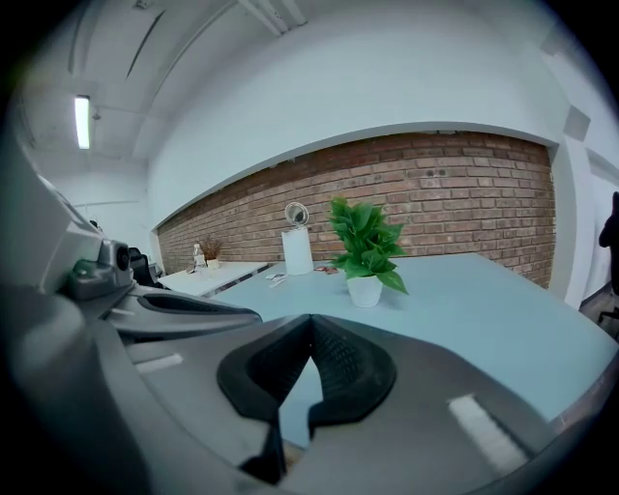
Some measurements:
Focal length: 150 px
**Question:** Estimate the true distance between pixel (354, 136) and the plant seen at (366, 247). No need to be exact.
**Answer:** ~0.62 m

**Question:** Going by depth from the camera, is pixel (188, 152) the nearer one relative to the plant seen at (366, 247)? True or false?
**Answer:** false

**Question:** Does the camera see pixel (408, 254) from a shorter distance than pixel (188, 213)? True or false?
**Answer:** true

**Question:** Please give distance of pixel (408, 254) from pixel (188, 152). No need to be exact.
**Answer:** ~2.12 m

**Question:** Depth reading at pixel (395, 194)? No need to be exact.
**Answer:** ~0.67 m

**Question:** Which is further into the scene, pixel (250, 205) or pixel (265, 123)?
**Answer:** pixel (250, 205)

